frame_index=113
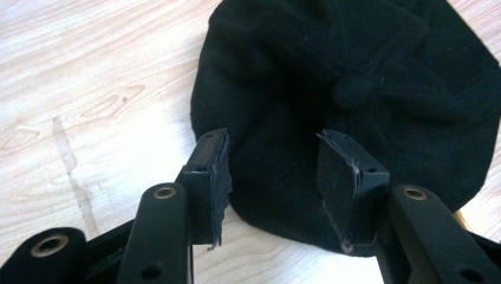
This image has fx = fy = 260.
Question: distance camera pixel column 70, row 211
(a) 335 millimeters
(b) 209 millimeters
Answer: b

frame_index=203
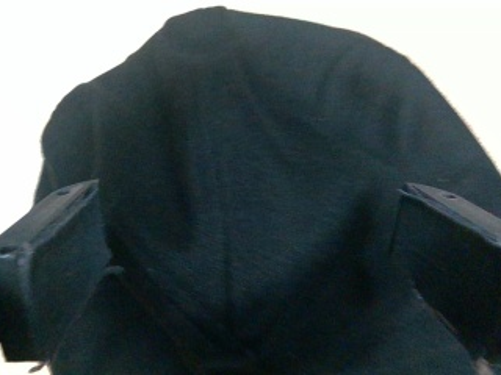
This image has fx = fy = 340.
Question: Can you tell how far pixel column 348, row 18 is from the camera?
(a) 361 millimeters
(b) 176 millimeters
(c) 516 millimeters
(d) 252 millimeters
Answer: d

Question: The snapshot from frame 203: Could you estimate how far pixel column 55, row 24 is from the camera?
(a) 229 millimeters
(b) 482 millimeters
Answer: a

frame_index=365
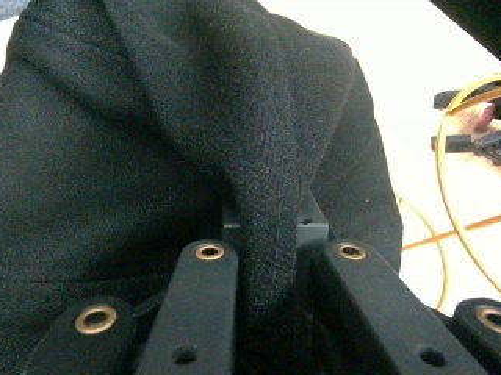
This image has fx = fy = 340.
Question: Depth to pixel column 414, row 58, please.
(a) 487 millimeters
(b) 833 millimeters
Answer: a

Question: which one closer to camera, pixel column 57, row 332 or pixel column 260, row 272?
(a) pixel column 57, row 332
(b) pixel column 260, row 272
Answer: a

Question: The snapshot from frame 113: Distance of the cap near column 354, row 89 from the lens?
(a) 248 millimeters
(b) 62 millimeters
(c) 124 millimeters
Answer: c

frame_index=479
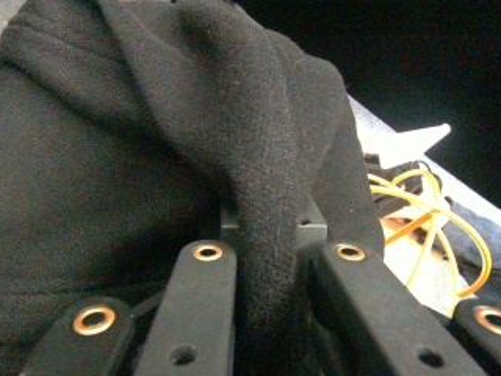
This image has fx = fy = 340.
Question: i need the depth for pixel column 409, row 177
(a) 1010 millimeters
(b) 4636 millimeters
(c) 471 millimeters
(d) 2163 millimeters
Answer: c

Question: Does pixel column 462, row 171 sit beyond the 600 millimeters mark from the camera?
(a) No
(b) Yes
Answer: b

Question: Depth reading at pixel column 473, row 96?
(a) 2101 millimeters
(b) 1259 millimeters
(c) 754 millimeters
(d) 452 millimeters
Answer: b

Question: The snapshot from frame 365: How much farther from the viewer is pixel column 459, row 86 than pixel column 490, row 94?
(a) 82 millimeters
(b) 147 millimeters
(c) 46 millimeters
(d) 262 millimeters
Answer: a

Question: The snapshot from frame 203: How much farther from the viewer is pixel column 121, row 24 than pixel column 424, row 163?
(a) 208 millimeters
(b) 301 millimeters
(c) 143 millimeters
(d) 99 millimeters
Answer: d

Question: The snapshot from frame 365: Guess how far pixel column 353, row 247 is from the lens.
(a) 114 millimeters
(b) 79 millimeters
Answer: b

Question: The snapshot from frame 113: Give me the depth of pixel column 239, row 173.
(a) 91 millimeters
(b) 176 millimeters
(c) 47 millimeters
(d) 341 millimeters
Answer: b

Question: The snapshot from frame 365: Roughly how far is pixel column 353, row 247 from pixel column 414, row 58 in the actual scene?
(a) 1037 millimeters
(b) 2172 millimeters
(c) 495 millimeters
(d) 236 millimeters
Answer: c

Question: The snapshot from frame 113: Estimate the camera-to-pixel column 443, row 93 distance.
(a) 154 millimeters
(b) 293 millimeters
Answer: a

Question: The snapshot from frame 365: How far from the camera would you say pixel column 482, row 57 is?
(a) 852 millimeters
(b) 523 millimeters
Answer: b

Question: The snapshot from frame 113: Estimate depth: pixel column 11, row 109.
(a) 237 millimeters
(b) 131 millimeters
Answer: a

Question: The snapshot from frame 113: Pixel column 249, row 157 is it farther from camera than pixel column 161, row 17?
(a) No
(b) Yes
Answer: a

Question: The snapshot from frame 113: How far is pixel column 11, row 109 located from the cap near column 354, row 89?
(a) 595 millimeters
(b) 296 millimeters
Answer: b

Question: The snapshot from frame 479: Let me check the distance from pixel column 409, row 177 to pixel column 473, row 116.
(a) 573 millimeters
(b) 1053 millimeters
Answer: b

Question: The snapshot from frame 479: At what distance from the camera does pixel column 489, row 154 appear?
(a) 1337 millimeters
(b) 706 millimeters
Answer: a

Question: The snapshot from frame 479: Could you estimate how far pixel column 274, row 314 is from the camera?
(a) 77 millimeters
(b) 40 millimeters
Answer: a

